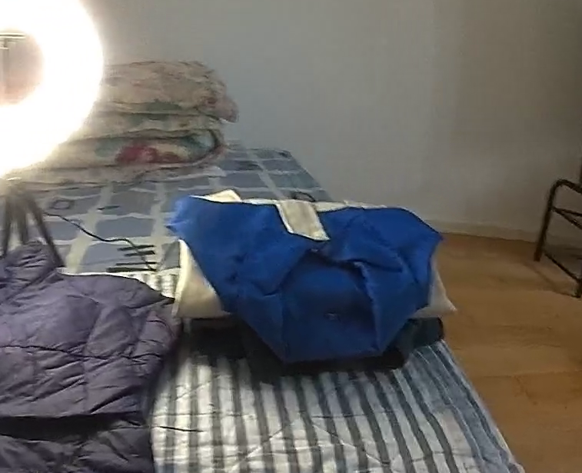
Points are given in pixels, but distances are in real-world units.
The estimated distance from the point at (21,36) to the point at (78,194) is 44.6 cm.
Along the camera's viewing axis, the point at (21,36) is 63.4 cm out.
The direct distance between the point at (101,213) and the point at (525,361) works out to 116.6 cm.
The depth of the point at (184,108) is 125.1 cm.
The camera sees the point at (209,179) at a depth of 116.2 cm.
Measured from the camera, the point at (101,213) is 90.5 cm away.
